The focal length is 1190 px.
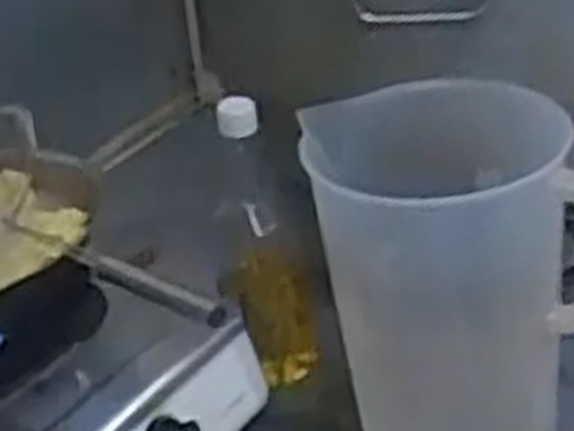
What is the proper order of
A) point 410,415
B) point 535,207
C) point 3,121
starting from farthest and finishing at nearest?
point 3,121 > point 410,415 > point 535,207

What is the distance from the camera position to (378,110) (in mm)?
927

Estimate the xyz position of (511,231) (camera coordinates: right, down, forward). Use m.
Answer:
(0.158, 0.011, 0.831)

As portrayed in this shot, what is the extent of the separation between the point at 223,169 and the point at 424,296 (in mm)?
513

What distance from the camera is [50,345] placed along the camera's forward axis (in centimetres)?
102.5

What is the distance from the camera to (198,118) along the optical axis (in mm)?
1404

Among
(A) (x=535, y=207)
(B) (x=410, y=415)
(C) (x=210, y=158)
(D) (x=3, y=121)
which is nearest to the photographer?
(A) (x=535, y=207)

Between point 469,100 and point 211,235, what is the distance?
33.5cm

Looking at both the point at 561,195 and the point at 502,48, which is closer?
the point at 561,195

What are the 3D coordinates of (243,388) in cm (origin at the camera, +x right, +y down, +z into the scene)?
(-3.6, 14.3, 98.2)

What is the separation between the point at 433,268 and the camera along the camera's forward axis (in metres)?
0.848

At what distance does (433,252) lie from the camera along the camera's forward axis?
0.839m

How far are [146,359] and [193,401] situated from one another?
2.06 inches

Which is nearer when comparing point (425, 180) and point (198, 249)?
point (425, 180)

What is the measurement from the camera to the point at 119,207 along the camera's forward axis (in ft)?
4.264

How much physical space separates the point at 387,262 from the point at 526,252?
101 mm

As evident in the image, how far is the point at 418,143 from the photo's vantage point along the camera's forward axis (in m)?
0.941

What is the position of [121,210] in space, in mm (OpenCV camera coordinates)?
(-177, -5, 1300)

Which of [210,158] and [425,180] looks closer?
[425,180]

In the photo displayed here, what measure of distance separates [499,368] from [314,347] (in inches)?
9.62

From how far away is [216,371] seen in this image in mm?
964

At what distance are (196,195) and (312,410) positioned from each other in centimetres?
38.5

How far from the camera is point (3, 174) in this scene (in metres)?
1.050
